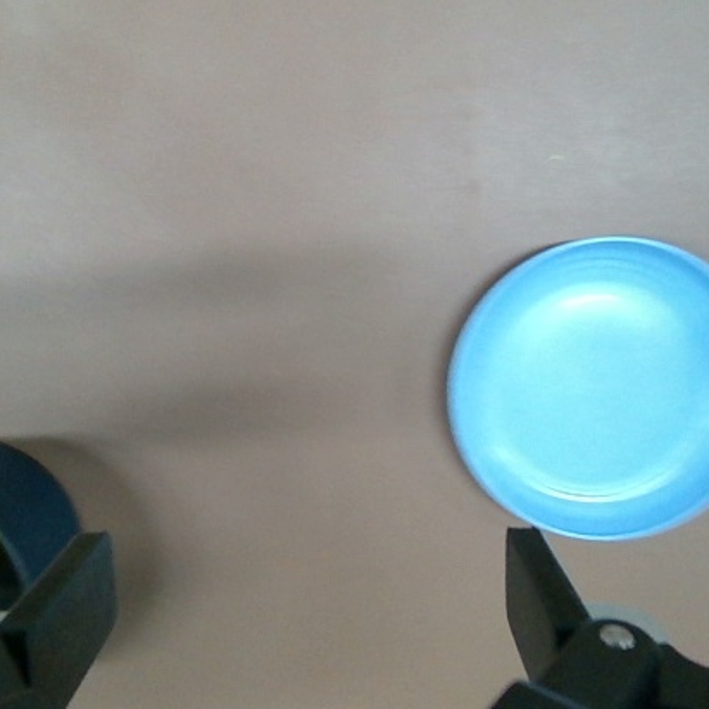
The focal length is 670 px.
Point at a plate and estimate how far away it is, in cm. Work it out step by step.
Location: (609, 385)
Edge pixels: (609, 237), (609, 539)
Size in the image = 539 - 237 = 302 px
Real size ≈ 19.9 cm
Distance from the camera = focal length * real size / size in the image = 670 * 19.9 / 302 = 44.1 cm
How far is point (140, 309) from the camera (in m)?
0.46
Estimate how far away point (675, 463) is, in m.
0.44
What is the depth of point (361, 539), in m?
0.47
